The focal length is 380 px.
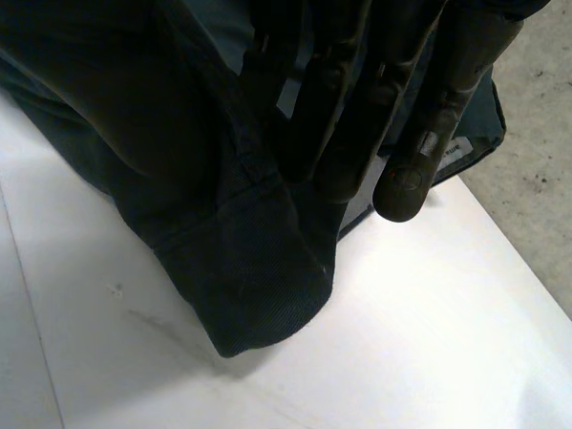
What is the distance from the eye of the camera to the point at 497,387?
8.94 inches

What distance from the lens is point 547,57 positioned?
46.7cm

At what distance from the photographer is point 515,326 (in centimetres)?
31.2

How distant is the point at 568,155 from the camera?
0.459m

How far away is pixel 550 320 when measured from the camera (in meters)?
0.400

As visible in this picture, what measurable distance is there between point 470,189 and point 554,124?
0.125m

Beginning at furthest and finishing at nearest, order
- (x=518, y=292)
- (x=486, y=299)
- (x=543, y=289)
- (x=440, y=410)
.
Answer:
(x=543, y=289) > (x=518, y=292) > (x=486, y=299) > (x=440, y=410)

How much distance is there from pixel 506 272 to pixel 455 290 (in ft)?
0.548

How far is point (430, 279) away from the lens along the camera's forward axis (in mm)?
253

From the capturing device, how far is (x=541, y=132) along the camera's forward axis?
1.559 feet

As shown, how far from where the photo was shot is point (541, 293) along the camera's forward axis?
1.464 ft

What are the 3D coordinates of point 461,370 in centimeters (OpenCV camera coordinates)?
(9.9, 8.7, 21.1)

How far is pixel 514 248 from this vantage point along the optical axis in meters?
0.494

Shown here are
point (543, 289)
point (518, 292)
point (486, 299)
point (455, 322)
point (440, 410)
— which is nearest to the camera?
point (440, 410)

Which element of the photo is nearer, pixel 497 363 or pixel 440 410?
pixel 440 410

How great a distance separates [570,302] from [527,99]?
26.1 centimetres

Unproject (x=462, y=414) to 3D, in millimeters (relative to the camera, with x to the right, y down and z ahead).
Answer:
(88, 99, 187)

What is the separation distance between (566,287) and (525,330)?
20.2 centimetres

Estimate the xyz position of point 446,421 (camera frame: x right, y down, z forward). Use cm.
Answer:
(7.5, 9.7, 17.6)

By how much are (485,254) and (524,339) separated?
93mm

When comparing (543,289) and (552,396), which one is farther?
(543,289)

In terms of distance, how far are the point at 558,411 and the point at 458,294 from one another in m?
0.106

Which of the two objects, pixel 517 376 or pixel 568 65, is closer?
pixel 517 376
